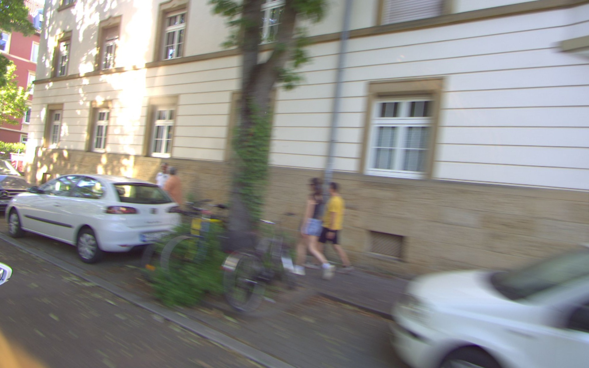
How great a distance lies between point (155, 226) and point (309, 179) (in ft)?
11.2

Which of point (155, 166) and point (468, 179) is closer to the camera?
point (468, 179)

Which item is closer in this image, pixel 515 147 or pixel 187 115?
pixel 515 147

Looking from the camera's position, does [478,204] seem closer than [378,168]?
Yes

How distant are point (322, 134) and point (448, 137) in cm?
267

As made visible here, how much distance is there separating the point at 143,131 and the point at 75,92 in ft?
17.2

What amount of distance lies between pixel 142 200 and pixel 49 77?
13.5 metres

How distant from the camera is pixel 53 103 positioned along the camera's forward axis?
1394 cm

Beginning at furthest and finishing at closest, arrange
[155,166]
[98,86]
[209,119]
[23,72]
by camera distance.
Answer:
1. [23,72]
2. [98,86]
3. [155,166]
4. [209,119]

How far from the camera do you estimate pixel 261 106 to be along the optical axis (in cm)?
443

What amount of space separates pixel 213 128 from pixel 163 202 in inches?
147

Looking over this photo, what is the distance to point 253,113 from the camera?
173 inches

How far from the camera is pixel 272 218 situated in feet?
25.0

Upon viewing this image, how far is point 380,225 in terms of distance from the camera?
20.6ft

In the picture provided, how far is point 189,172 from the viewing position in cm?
920

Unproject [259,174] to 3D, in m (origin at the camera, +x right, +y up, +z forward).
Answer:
(-0.54, 0.25, 4.48)

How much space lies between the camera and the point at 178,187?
855cm

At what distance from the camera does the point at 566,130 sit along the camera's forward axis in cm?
499

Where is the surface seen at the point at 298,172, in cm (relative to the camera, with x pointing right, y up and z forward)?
(8, 46, 732)

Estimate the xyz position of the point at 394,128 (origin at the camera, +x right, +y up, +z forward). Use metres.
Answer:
(2.17, 1.34, 6.62)

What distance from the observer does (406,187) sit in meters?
6.10

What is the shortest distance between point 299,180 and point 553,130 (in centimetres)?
482

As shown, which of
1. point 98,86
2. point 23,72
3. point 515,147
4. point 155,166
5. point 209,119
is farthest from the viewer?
point 23,72
